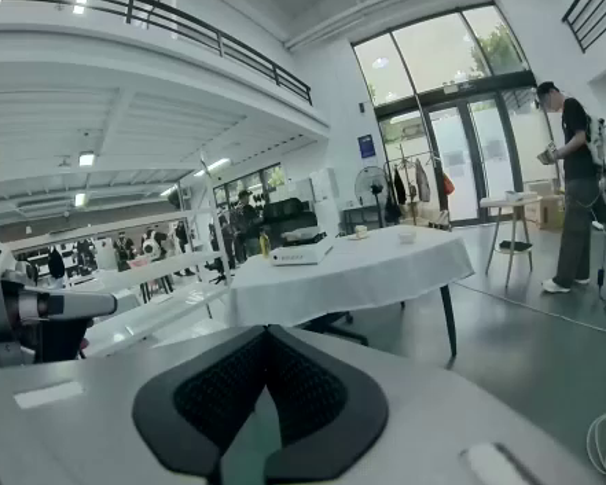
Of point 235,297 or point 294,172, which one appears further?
point 294,172

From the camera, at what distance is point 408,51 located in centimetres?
320.1

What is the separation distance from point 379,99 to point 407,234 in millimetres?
4215

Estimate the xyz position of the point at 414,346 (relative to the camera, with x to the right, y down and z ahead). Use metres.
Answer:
(0.749, 0.692, 1.267)

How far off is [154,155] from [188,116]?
52.99 inches

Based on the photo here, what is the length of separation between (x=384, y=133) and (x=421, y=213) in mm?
1804

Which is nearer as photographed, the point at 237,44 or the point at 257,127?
the point at 237,44

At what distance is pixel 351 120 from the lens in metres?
4.00

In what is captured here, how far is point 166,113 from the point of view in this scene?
2102mm

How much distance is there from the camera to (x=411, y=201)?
3.51 meters

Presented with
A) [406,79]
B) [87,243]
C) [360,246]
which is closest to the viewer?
[360,246]

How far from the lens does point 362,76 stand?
3654mm

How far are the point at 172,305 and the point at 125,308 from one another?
1.00 meters

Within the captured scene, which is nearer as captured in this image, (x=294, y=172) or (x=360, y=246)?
(x=360, y=246)

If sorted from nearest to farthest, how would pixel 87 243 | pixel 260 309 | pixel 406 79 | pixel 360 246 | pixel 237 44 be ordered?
pixel 260 309 < pixel 360 246 < pixel 237 44 < pixel 87 243 < pixel 406 79

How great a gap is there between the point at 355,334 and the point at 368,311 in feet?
1.75

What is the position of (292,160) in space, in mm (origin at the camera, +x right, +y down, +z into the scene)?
(-236, -2022, 4852)

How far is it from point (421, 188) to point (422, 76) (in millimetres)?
2402

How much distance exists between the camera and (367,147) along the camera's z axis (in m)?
4.00

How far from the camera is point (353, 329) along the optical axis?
1615mm

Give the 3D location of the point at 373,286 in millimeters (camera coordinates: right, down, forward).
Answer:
(297, 186, 869)

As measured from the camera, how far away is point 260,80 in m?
2.23

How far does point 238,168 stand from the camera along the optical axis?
553.6cm
